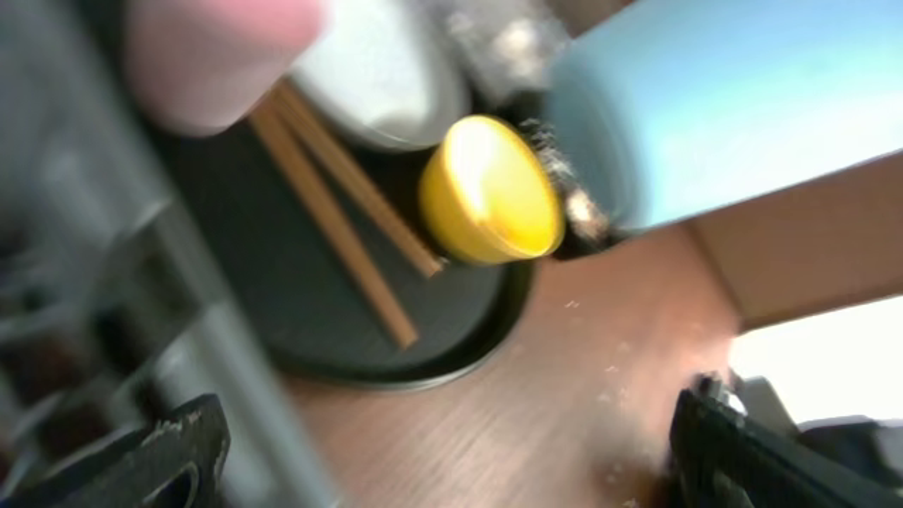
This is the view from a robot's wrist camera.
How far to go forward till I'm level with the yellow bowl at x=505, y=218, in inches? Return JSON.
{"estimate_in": 12.0}
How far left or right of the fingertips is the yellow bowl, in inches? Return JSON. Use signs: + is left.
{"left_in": -1.8}
